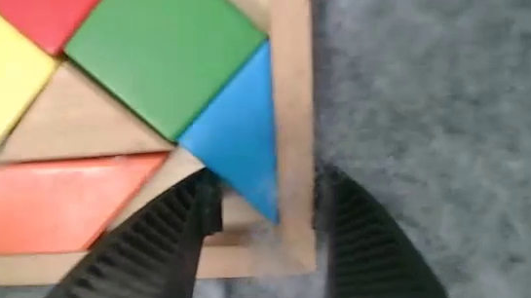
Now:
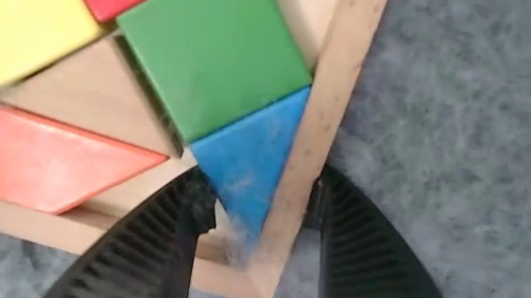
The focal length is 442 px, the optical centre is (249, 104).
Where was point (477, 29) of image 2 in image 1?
[520, 122]
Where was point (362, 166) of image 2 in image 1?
hidden
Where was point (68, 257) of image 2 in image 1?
out of view
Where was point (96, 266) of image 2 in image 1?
on the gripper
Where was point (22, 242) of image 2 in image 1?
out of view
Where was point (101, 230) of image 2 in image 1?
out of view
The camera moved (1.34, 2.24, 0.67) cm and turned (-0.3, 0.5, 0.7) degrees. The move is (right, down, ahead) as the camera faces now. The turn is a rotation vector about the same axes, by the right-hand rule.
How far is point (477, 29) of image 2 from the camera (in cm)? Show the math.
Same point in image 1: (520, 122)
Lens distortion: small
With the camera's turn undone = (520, 122) rotated by (0.3, -0.5, -0.7) degrees = (515, 116)
Disparity in y = 116 - 29 = 87 px
Pixels from centre = 116 - 104 = 12 px
Depth = (focal length * move down - pixels from centre * move ahead) / disparity = (442 * 2.24 - 12 * 0.67) / 87 = (990.08 - 8.04) / 87 = 982.04 / 87 = 11.3 cm
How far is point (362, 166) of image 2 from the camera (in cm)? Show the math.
Same point in image 1: hidden, so can't triangulate
Estimated depth: about 12.4 cm
